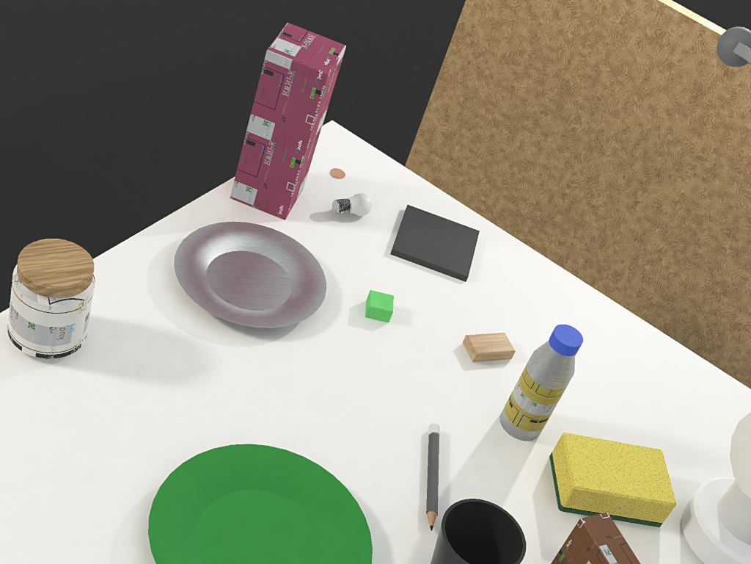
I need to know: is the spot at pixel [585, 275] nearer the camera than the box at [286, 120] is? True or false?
false
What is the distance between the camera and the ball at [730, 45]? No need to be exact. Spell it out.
four feet
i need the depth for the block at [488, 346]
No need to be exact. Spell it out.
four feet
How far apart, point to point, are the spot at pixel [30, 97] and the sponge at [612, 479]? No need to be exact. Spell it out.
six feet
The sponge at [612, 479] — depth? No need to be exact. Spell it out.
four feet
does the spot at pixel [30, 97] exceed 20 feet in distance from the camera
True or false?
false
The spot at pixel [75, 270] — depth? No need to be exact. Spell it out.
three feet
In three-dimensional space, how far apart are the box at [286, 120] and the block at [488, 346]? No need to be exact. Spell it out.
one foot
